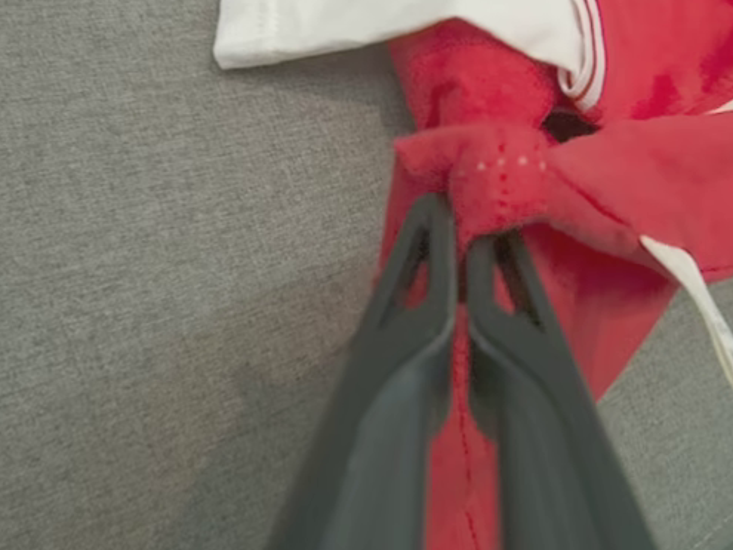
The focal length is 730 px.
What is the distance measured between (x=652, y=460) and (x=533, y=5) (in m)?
0.157

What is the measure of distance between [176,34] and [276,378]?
101 mm

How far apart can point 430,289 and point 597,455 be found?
0.087 ft

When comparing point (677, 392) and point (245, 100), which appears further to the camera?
point (677, 392)

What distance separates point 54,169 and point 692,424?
22.3 cm

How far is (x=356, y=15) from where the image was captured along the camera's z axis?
0.202m

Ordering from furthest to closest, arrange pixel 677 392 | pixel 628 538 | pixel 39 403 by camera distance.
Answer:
pixel 677 392, pixel 39 403, pixel 628 538

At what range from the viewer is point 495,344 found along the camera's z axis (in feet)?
0.255

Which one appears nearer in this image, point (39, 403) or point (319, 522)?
point (319, 522)

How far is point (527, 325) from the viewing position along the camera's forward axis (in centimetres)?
8.0

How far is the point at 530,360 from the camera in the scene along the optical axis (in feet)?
0.245

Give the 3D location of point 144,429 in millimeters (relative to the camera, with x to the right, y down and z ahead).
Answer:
(-52, 35, 179)

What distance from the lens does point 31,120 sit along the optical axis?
0.602 ft

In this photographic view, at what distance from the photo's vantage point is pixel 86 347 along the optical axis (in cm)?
17.7

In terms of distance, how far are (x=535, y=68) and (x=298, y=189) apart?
7.6cm

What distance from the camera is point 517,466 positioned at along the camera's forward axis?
2.69 inches

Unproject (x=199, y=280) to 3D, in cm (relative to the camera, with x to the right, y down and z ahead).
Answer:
(-4.3, 0.1, 19.1)

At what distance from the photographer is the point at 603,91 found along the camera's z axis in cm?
22.6

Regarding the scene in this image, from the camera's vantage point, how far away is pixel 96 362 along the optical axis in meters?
0.177

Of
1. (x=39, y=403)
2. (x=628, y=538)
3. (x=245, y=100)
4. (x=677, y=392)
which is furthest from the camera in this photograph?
(x=677, y=392)

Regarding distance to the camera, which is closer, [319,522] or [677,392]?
[319,522]

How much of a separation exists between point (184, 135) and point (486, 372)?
14.3 centimetres

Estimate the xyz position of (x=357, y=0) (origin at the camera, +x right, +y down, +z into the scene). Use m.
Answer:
(-0.003, -0.080, 0.204)
